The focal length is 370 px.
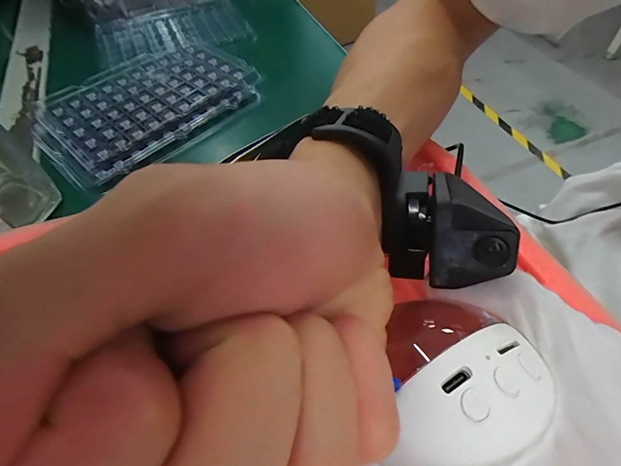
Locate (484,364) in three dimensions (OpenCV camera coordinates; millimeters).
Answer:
(49, 37, 102)

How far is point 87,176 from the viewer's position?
27.5 centimetres

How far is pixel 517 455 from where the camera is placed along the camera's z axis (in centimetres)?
9.2

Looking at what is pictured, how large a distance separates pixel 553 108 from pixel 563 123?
0.121 m

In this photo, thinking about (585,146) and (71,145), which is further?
(585,146)

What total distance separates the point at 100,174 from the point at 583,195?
0.439 metres

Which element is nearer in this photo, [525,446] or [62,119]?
[525,446]

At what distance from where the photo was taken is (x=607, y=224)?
1.055 feet

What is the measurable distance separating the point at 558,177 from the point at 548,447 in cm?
146.8

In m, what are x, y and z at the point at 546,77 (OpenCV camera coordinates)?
(1.205, -0.792, 1.863)

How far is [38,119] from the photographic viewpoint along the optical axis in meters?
0.312

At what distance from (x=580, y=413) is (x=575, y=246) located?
283 mm

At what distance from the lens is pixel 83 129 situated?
0.301 m

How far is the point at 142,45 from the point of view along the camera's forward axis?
0.406 meters

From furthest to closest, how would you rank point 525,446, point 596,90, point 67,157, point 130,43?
1. point 596,90
2. point 130,43
3. point 67,157
4. point 525,446

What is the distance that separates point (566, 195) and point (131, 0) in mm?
546

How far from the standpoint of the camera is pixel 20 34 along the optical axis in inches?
18.04

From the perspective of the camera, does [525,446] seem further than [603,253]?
No

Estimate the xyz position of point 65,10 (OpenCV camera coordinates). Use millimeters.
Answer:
(-317, -288, 473)

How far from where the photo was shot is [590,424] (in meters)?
0.094

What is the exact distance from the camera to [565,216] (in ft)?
1.191

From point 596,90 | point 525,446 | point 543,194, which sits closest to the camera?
point 525,446

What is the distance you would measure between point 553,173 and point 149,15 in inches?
53.85
